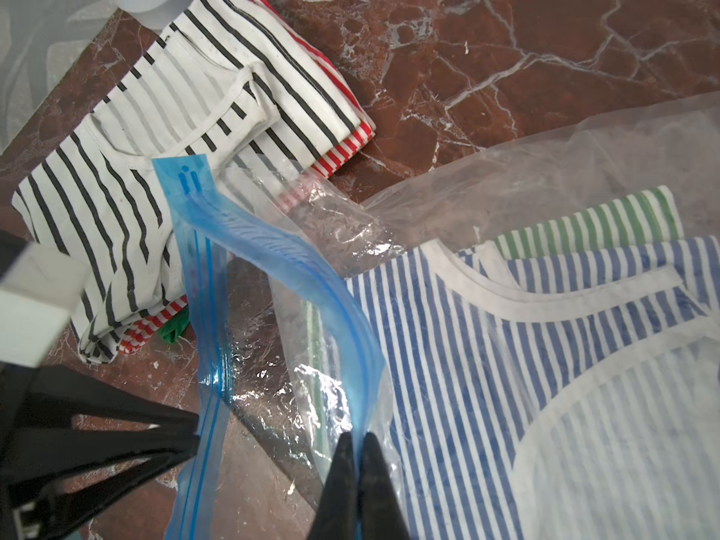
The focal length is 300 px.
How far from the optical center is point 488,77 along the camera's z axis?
10.67 inches

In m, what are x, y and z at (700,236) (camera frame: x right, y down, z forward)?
(0.240, -0.022, 0.216)

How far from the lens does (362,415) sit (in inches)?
4.12

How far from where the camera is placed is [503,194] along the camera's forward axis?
0.821 ft

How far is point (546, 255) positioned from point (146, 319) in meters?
0.322

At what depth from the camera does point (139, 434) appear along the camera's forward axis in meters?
0.156

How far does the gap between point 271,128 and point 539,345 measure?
0.880 ft

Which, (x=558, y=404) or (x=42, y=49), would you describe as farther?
(x=42, y=49)

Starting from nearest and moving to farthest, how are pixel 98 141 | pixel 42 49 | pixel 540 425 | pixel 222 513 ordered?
pixel 540 425 < pixel 222 513 < pixel 98 141 < pixel 42 49

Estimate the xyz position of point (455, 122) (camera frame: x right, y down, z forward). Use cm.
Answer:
(8.4, -12.2, 27.0)

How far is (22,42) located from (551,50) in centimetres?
62.9

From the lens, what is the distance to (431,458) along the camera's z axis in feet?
0.717

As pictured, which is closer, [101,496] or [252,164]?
[101,496]

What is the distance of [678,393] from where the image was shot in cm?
20.0

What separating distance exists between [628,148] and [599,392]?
0.174 metres

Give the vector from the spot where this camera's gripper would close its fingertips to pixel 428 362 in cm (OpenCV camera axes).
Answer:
(5.2, 1.5, 13.6)

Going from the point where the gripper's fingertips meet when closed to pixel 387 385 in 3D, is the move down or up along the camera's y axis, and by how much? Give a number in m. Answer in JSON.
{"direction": "down", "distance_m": 0.031}

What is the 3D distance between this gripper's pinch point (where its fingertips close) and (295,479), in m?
0.193

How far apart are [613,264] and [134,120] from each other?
0.420 m

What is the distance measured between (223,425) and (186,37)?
340mm

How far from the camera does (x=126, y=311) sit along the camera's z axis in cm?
23.1

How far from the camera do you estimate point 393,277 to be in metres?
0.247

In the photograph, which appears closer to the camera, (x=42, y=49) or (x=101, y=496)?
(x=101, y=496)

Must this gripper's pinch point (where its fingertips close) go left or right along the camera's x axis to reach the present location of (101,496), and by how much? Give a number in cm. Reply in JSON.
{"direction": "left", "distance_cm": 12.9}

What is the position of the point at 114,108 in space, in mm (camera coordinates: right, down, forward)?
(-238, -146, 291)

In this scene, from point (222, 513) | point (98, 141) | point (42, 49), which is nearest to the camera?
point (222, 513)

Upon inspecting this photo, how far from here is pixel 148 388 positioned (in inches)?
11.23
